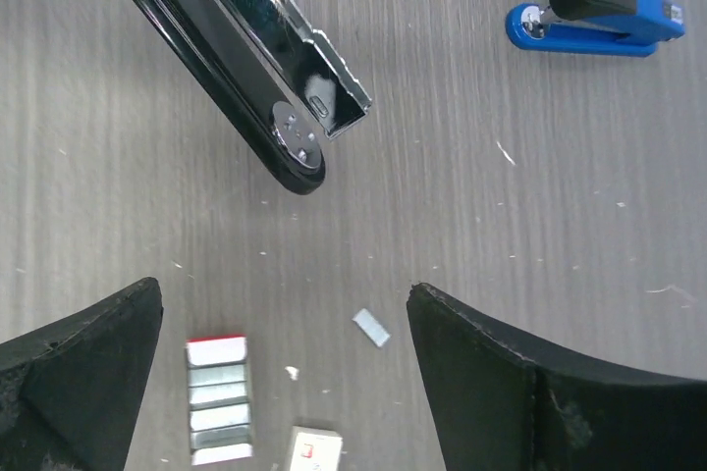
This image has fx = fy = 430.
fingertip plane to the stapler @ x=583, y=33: 28.1 cm
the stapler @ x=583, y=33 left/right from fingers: Right: 25.2 cm
